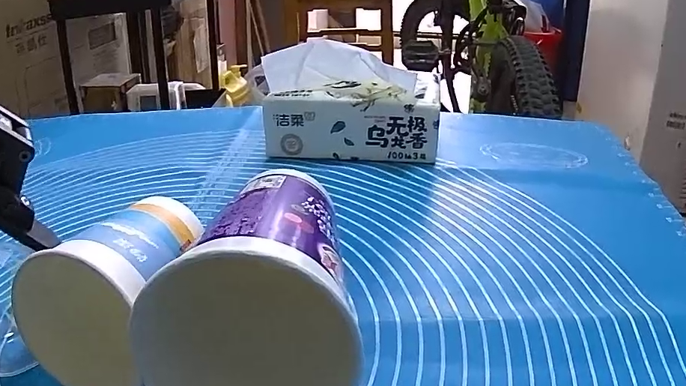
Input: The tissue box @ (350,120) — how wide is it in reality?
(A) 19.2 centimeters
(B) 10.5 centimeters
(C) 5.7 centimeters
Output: C
